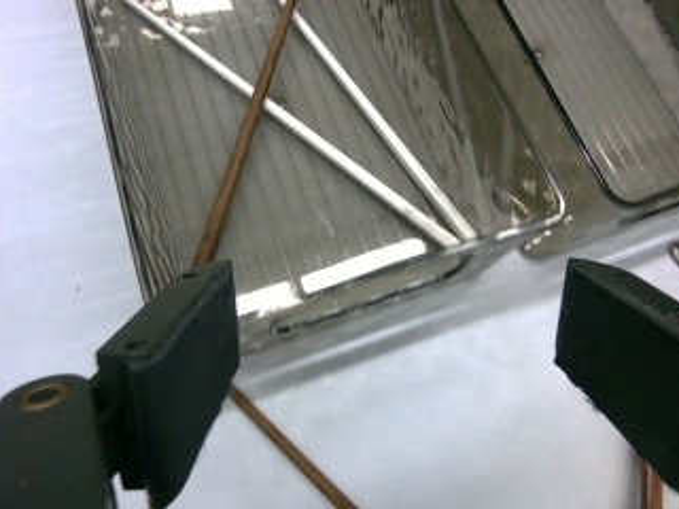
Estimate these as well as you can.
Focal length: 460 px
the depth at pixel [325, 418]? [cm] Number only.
21
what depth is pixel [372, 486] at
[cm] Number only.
21
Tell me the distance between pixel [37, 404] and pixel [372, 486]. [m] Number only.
0.17
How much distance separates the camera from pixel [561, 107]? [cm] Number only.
19
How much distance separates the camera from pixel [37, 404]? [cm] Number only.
6
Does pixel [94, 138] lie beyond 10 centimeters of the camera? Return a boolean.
True
